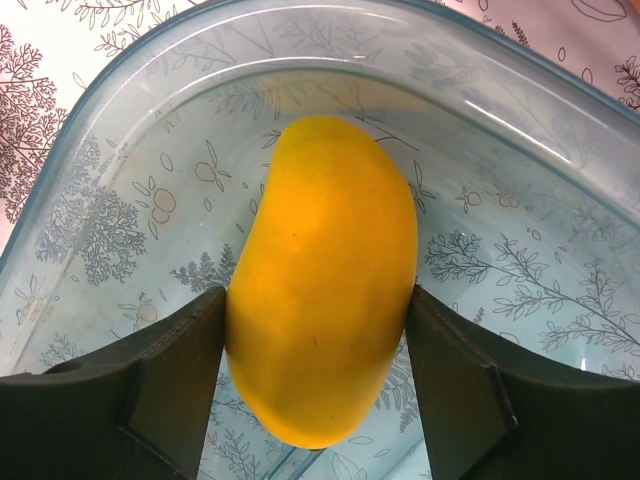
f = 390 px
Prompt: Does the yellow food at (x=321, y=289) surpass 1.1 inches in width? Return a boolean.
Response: true

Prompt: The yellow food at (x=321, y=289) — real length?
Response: around 4.1 inches

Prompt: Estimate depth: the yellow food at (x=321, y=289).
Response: around 4.6 inches

